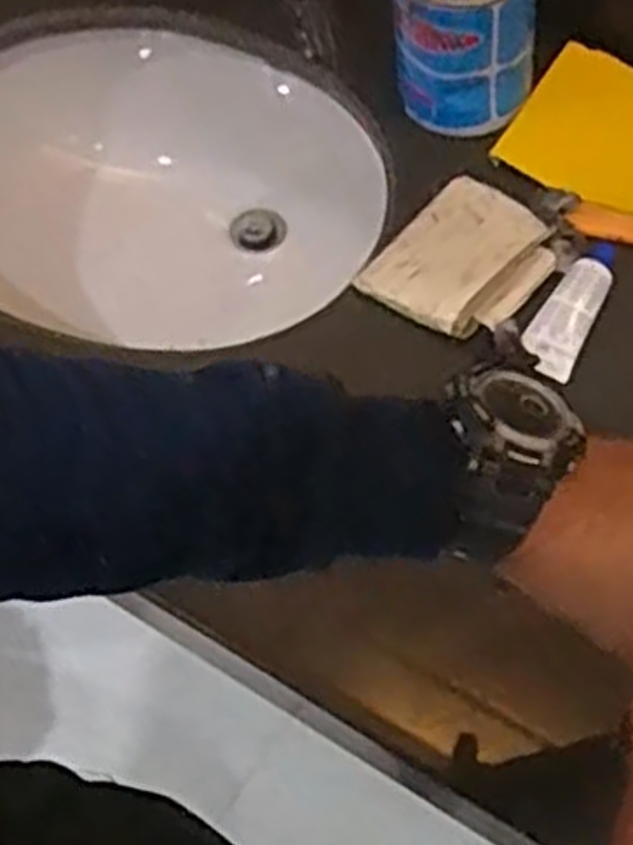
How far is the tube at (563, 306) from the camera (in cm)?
78.3
